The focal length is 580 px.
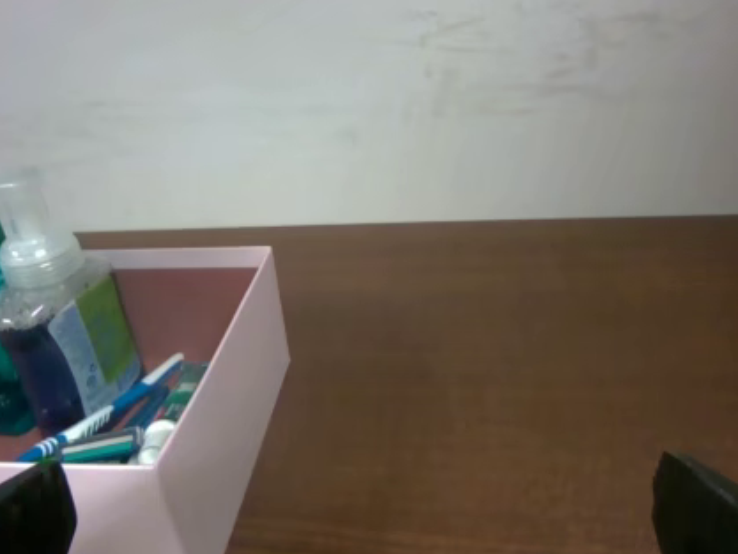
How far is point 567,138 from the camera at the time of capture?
22.64 inches

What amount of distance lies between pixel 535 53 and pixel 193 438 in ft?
1.53

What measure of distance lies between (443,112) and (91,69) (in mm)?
368

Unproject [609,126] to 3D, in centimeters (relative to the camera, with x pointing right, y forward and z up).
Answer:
(23.3, 56.5, 14.6)

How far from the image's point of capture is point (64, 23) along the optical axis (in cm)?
56.6

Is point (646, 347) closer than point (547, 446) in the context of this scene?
No

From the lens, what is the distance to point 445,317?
45.9 cm

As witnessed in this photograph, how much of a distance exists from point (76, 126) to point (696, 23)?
0.62m

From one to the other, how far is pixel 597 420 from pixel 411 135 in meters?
0.35

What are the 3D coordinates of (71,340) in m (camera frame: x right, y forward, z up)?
(-0.172, 0.324, -0.037)

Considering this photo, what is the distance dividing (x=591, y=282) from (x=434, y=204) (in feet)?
0.64

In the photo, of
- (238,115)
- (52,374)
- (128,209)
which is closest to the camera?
(52,374)

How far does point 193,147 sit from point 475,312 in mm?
358

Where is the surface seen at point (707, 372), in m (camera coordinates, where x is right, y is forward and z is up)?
(0.220, 0.381, -0.063)

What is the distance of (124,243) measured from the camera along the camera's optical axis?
0.64 m

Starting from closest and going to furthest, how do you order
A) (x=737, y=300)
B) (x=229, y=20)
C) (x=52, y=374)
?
(x=52, y=374), (x=737, y=300), (x=229, y=20)

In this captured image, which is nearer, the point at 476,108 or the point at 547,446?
the point at 547,446

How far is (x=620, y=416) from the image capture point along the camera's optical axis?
13.72 inches

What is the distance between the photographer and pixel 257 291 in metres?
0.34

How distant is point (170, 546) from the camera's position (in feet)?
0.75

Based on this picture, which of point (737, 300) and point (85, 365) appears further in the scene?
point (737, 300)

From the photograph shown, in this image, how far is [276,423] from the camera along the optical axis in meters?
0.36

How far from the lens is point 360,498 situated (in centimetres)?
30.6
